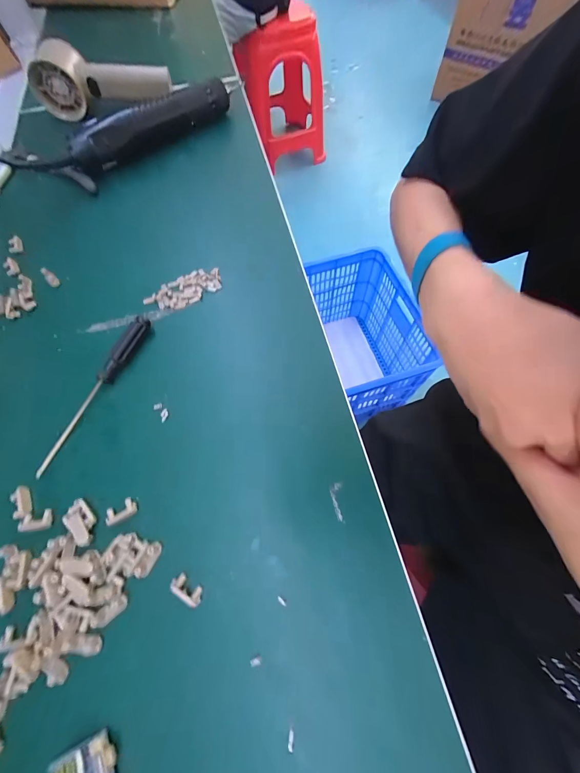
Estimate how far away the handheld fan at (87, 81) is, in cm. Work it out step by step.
Edges: (32, 56), (169, 93)
True size across the line of sight ~ 17.6 cm
Size in the image = sqrt((169 - 32)**2 + (93 - 56)**2) = 142 px
Focal length ~ 300 px
Depth = focal length * true size / size in the image = 300 * 17.6 / 142 = 37.2 cm
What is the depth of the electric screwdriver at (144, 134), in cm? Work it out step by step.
Edges: (59, 176), (232, 76)
True size across the line of sight ~ 22.9 cm
Size in the image = sqrt((232 - 59)**2 + (176 - 76)**2) = 200 px
Depth = focal length * true size / size in the image = 300 * 22.9 / 200 = 34.4 cm
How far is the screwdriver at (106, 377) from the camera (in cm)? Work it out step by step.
Edges: (147, 318), (36, 478)
True size across the line of sight ~ 14.8 cm
Size in the image = sqrt((147 - 36)**2 + (478 - 318)**2) = 195 px
Depth = focal length * true size / size in the image = 300 * 14.8 / 195 = 22.8 cm
